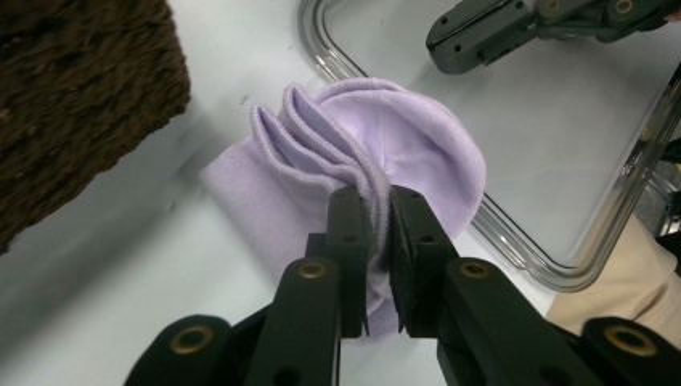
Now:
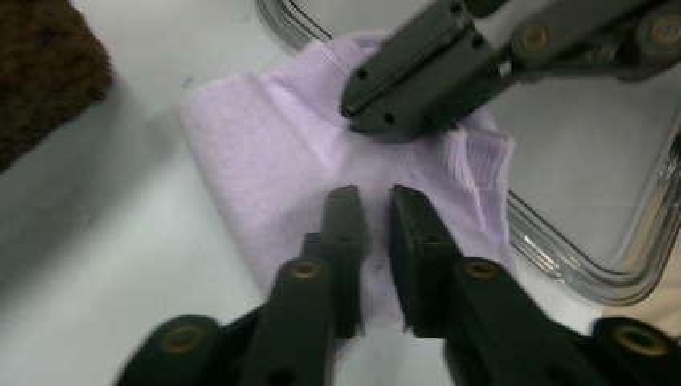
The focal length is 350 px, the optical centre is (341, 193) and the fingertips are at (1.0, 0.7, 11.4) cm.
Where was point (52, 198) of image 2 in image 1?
[143, 190]
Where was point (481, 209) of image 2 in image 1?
[465, 209]
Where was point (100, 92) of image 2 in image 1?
[182, 107]
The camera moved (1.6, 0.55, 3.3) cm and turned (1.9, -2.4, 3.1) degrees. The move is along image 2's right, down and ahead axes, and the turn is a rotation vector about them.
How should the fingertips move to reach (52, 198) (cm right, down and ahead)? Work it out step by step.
Match in image 1: (143, 190)
Lens distortion: small
With the camera's turn undone = (143, 190) rotated by (-1.9, 2.4, -3.1) degrees = (162, 212)
Shift in x = 162 − 52 = 110 px
Pixels from centre = 162 − 341 = -179 px
Depth = (focal length × move right − pixels from centre × move ahead) / shift = (350 × 1.6 − (-179) × 3.3) / 110 = (560 − (-590.7)) / 110 = 1150.7 / 110 = 10.5 cm
Right of the camera = (x − centre x) × depth / focal length = (52 − 341) × 10.5 / 350 = -8.7 cm
Down from the camera = (y − centre y) × depth / focal length = (198 − 193) × 10.5 / 350 = 0.1 cm
From the fingertips = (right, down, depth) − fingertips = (-8.7, 0.1, 10.5) − (1.0, 0.7, 11.4) = (-9.7, -0.6, -0.9) cm
Between the fingers? no
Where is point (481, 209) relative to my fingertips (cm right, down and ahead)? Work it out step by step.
Match in image 1: (465, 209)
Lens distortion: small
With the camera's turn undone = (465, 209) rotated by (-1.9, 2.4, -3.1) degrees = (483, 214)
Shift in y = 214 − 209 = 5 px, too small to triangulate
Depth ≈ 9.8 cm
Right of the camera = (x − centre x) × depth / focal length = (481 − 341) × 9.8 / 350 = 3.9 cm
Down from the camera = (y − centre y) × depth / focal length = (209 − 193) × 9.8 / 350 = 0.4 cm
From the fingertips = (right, down, depth) − fingertips = (3.9, 0.4, 9.8) − (1.0, 0.7, 11.4) = (2.9, -0.3, -1.6) cm
Between the fingers? maybe
